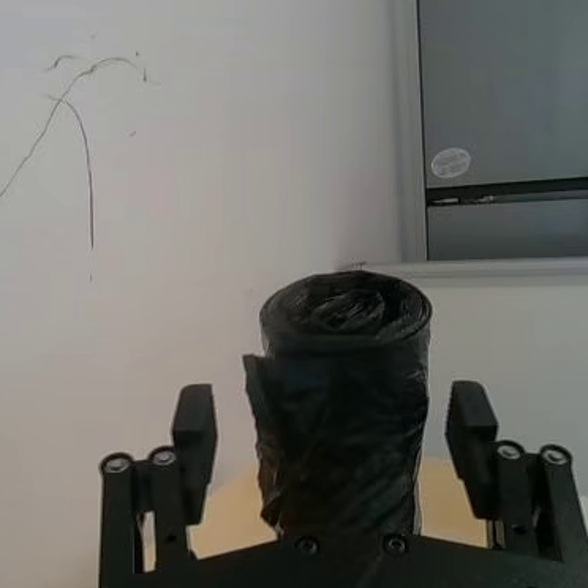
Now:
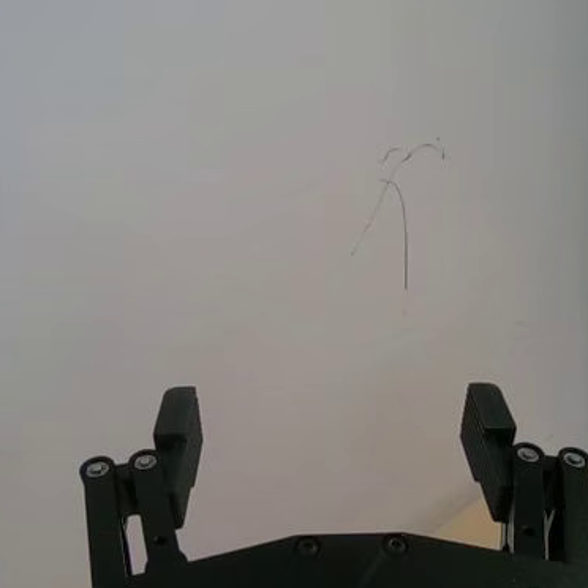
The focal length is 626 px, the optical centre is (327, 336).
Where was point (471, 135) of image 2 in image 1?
[184, 57]
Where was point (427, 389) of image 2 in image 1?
[129, 375]
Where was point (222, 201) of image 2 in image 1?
out of view
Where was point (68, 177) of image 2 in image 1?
out of view
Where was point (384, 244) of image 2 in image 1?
[56, 184]
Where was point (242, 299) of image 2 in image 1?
out of view
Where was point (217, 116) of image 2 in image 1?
out of view
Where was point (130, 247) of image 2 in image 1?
out of view
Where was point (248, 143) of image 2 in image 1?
out of view
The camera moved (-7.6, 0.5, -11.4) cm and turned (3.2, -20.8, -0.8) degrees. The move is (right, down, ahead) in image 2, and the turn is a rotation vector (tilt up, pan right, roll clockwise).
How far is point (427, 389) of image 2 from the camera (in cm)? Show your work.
Same point in image 1: (129, 375)
Lens distortion: small
Corrected for the turn = (129, 375) rotated by (-3.2, 20.8, 0.8) degrees = (361, 407)
Parallax in x = 361 - 427 = -66 px
Pixels from centre = 361 - 327 = 34 px
Depth = (focal length × move right - pixels from centre × move ahead) / parallax = (626 × (-7.6) - 34 × (-11.4)) / (-66) = (-4757.6 - (-387.6)) / (-66) = -4370 / (-66) = 66.2 cm
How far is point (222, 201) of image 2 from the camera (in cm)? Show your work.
Same point in image 1: out of view, so can't triangulate
Depth by eye ≈ 46.5 cm
